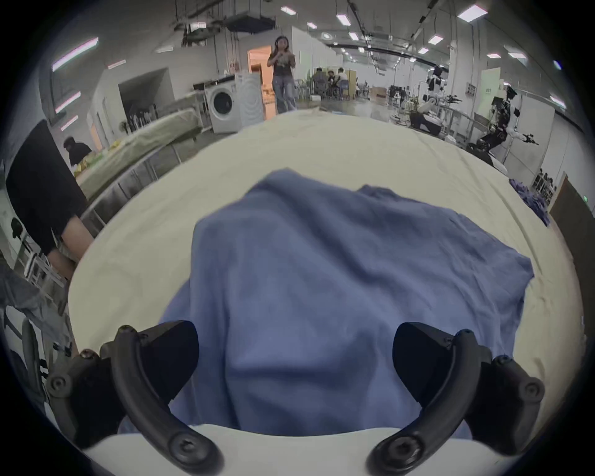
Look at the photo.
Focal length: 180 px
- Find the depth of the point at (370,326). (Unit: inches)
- Roughly 4.5 inches.
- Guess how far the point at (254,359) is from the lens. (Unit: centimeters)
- I'd estimate 9.9 centimeters.
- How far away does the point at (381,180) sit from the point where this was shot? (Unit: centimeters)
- I'd say 26.7 centimeters.
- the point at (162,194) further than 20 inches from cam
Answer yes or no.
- No
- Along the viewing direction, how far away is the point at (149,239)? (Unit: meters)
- 0.195 meters.
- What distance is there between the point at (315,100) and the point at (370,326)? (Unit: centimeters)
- Looks like 635.3 centimeters.
